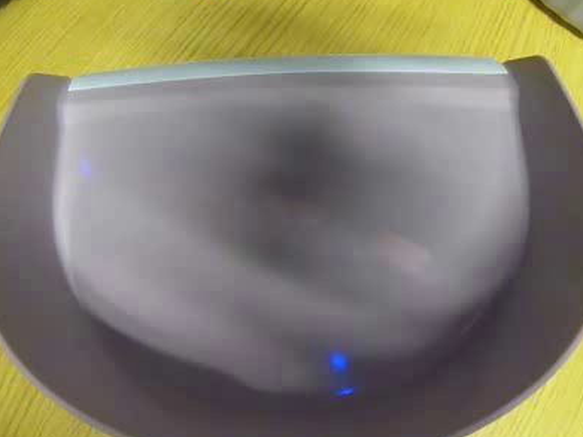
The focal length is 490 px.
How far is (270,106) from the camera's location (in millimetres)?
172

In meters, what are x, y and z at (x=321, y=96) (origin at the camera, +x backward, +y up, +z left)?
(-0.172, 0.052, -0.011)

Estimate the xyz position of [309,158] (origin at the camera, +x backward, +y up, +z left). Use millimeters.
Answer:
(-173, 25, -7)

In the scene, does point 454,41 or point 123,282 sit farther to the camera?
point 454,41

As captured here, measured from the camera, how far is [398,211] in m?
0.17

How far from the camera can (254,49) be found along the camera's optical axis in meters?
0.24

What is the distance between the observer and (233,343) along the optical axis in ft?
0.53

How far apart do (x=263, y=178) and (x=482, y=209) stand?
0.271 ft

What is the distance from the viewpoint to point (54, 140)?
17.2cm

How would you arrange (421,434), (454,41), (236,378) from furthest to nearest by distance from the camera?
(454,41)
(236,378)
(421,434)

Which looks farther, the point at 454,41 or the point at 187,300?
the point at 454,41

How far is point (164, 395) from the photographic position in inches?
5.69

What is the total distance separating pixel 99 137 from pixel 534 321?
0.572ft

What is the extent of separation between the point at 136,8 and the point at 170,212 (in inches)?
6.46

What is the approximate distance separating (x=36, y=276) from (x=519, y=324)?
0.17 meters

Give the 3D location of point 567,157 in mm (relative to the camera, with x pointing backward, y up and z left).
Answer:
(-147, 24, -98)

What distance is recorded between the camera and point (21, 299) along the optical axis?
136mm

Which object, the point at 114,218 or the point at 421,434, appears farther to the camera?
the point at 114,218

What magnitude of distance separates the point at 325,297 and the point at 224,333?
0.127 ft

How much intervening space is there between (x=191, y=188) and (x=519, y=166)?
0.12 meters

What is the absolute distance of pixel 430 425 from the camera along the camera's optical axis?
0.12 metres

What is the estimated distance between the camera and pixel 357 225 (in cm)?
17.1

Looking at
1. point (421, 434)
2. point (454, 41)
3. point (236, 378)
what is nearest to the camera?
point (421, 434)
